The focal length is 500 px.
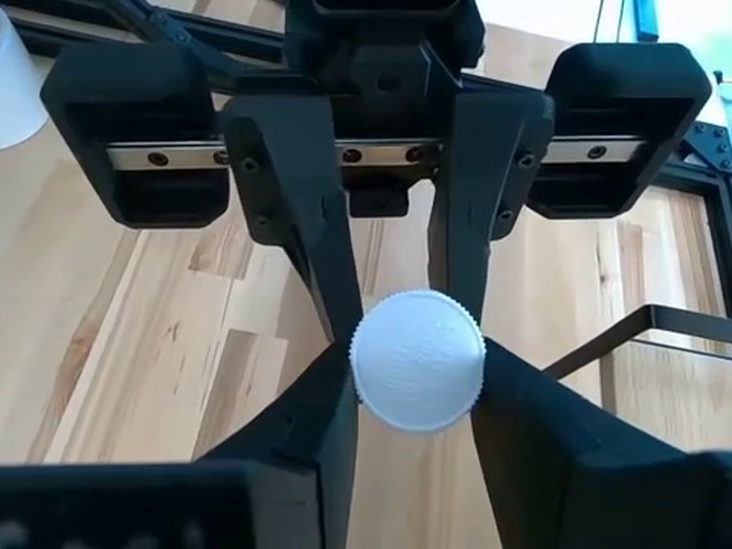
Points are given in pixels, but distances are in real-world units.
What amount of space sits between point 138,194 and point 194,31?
354 mm

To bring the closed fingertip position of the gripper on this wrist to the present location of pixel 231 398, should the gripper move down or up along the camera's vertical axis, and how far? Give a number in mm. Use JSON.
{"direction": "down", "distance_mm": 66}

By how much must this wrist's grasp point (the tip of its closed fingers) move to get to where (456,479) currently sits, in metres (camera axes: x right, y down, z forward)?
(0.050, 0.120, 0.224)

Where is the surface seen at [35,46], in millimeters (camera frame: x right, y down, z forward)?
(-294, -203, 437)

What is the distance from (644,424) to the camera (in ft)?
0.706

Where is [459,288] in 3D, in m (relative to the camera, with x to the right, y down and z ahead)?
(0.025, 0.004, 0.133)

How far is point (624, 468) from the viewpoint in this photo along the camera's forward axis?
2.06 inches

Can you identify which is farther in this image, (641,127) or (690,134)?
(690,134)

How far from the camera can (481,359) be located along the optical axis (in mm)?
93

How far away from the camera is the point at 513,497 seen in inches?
3.03

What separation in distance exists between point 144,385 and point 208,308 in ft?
0.221

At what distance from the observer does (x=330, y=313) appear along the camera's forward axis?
0.128 metres

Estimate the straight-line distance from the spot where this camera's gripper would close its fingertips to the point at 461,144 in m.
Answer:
0.062

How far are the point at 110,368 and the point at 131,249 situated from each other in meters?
0.093

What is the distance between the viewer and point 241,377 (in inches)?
13.60

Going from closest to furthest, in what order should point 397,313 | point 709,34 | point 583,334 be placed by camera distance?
point 397,313 → point 583,334 → point 709,34

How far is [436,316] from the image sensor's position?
94 mm

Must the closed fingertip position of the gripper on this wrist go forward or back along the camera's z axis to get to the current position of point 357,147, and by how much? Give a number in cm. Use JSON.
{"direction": "forward", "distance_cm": 4.1}

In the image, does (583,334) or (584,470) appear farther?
(583,334)

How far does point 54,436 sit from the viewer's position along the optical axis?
314 millimetres

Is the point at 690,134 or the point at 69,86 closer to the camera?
the point at 69,86

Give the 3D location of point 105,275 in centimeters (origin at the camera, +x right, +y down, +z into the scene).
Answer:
(-19.3, 0.1, 36.6)

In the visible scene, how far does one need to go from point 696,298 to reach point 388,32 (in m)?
0.402

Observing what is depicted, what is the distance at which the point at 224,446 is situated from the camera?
0.062m

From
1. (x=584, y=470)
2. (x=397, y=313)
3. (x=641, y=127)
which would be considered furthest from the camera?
(x=641, y=127)

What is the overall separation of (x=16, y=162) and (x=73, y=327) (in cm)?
15.7
